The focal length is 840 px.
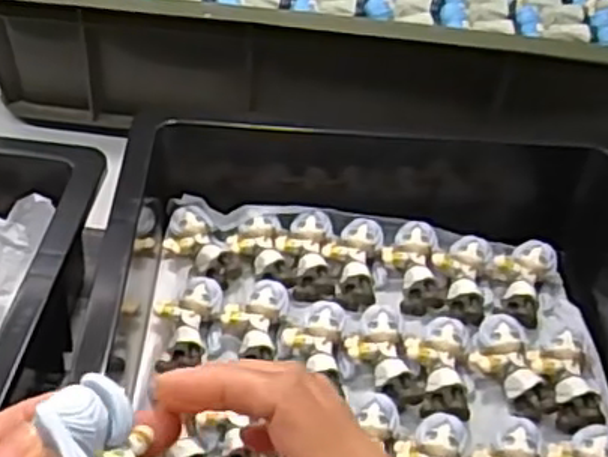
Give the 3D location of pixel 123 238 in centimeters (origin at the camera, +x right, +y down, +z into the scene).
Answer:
(-9.4, 0.5, 43.0)

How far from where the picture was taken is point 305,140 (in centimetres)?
60.1

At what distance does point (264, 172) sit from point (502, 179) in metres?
0.16

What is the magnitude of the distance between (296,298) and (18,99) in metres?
0.27

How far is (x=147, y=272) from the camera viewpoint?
507 mm

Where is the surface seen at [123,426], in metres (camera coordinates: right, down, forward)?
(-0.057, 0.061, 0.262)

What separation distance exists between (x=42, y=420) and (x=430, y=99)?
398 millimetres

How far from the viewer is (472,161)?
58.3 cm

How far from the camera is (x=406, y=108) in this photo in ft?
1.92

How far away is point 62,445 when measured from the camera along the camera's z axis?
242mm

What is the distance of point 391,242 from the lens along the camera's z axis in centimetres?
53.1

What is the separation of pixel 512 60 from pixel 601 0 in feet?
0.64

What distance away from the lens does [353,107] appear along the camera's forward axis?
1.943ft

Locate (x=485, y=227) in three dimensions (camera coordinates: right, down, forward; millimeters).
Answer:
(121, -1, 575)

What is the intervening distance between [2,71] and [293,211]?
24.2 cm

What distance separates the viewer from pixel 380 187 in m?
0.57

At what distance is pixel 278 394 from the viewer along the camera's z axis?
259 mm

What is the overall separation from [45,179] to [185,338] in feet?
0.43
